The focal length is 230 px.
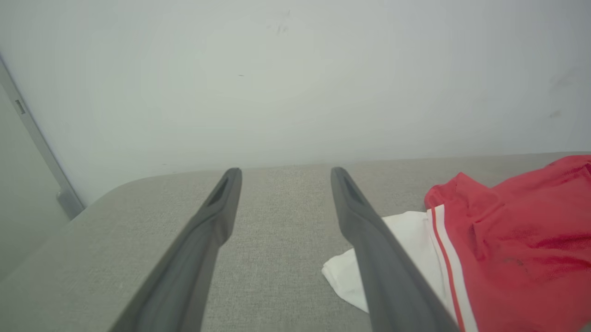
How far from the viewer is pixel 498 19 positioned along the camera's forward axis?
0.485 meters

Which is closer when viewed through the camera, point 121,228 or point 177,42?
point 121,228

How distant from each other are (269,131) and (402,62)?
0.372 meters

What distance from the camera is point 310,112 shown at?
59.2 cm

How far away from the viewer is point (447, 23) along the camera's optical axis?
49.4 cm

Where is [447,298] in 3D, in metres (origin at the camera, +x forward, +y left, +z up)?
(0.194, -0.138, -0.124)

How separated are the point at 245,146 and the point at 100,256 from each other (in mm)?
410

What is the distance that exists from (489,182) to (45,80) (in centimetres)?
101.5

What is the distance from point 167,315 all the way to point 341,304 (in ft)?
0.629

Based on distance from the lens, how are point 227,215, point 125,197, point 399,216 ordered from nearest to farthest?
point 227,215, point 399,216, point 125,197

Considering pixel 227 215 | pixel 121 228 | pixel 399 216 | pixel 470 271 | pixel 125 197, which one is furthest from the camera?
pixel 125 197

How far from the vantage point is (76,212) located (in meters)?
0.723

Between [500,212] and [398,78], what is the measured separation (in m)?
0.422

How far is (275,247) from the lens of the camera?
263 mm

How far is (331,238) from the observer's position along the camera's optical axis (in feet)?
0.877

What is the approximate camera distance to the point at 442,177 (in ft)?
1.214

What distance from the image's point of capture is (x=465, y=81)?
552 millimetres

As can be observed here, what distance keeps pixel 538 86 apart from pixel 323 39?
584 millimetres

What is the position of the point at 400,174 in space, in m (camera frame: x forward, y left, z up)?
(0.386, -0.184, -0.027)

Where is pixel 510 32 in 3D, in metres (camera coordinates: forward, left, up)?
(0.498, -0.516, 0.301)

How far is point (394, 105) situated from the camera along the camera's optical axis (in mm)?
581

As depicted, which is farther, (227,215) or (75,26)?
(75,26)

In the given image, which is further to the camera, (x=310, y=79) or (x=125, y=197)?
(x=310, y=79)
